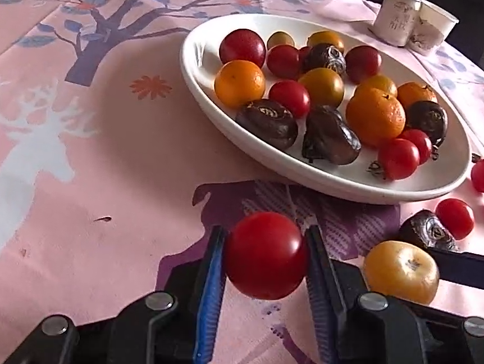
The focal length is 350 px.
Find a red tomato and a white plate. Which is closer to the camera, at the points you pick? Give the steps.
Red tomato: pixel (265, 254), depth: about 10.6 cm
White plate: pixel (208, 102), depth: about 19.9 cm
Compare the depths: 10.6 < 19.9
Closer to the camera: red tomato
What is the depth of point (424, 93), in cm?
28.9
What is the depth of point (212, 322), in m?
0.082
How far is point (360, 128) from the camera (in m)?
0.251
